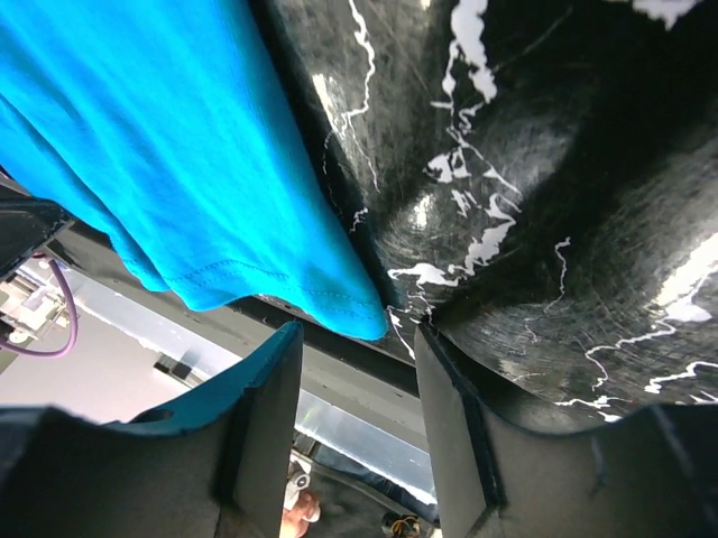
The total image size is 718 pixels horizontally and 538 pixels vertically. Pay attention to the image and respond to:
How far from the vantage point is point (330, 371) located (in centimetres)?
26.4

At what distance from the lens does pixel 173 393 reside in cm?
217.6

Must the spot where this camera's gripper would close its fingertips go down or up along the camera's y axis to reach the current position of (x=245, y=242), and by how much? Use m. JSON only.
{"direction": "up", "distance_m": 0.030}

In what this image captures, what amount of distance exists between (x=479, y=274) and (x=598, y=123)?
0.050m

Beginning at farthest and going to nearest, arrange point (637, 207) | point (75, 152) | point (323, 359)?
point (323, 359)
point (75, 152)
point (637, 207)

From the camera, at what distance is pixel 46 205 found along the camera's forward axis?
23.0cm

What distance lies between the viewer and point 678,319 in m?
0.087

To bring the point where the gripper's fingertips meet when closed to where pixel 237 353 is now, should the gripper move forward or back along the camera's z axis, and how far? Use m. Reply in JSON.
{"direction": "forward", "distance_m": 0.212}

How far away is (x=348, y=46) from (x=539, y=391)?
0.125m

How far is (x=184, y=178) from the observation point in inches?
5.19

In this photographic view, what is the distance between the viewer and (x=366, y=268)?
0.437 ft

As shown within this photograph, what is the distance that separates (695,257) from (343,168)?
0.224 ft

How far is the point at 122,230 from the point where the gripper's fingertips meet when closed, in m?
0.109

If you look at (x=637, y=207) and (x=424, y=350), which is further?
(x=424, y=350)

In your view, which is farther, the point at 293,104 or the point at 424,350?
the point at 424,350

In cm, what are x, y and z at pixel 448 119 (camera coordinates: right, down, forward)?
(1.4, -2.6, 7.4)

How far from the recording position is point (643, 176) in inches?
2.57

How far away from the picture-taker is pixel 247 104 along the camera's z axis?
8.6 centimetres

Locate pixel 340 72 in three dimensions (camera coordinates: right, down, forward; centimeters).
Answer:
(-0.4, -3.5, 7.6)

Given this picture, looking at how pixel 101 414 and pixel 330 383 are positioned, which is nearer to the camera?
pixel 330 383

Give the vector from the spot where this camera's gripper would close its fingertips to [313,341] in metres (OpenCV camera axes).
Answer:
(-0.025, 0.017, 0.088)

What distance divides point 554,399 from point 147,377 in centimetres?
236.8

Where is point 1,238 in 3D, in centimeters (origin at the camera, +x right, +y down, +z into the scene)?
(-18.6, -1.8, 22.3)

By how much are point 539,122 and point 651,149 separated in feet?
0.052

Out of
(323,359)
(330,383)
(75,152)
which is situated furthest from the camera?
(330,383)

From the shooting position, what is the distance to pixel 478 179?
0.269 ft

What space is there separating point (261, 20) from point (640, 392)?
0.126m
